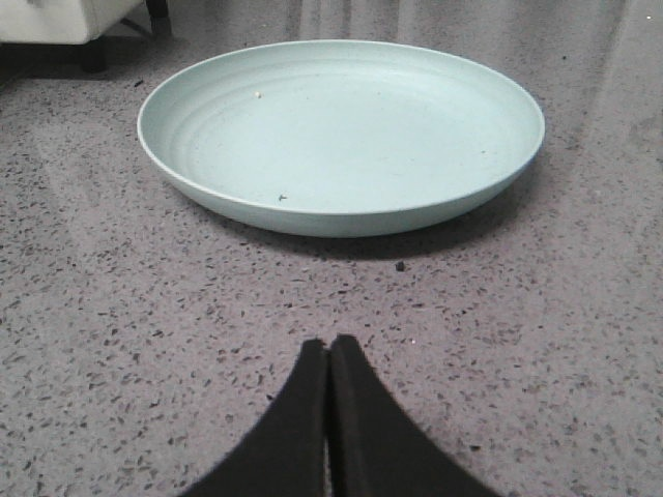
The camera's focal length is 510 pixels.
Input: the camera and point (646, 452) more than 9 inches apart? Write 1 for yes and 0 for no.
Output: 0
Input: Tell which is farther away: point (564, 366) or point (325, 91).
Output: point (325, 91)
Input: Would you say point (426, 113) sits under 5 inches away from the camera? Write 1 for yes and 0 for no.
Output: 0
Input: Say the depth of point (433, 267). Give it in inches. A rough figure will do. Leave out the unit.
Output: 8
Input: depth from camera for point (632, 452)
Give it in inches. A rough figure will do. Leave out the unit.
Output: 6
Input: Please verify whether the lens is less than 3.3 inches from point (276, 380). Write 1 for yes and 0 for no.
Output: 0
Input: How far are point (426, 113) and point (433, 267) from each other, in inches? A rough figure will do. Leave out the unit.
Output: 5
